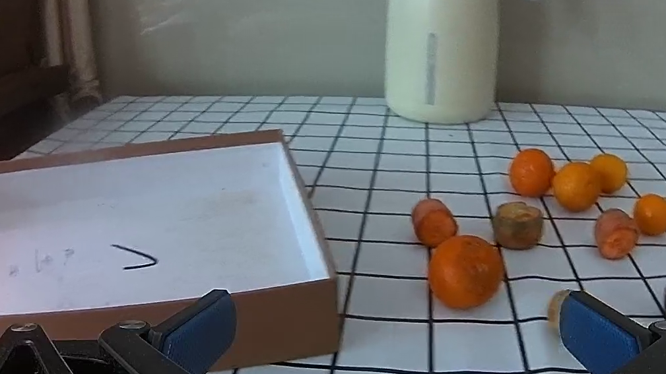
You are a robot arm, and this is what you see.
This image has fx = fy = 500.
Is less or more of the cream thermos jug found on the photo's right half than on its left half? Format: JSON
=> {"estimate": "more"}
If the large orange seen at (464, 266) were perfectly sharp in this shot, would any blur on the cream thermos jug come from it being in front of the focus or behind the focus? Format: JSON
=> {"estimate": "behind the focus"}
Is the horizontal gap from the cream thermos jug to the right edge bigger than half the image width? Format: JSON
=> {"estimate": "no"}
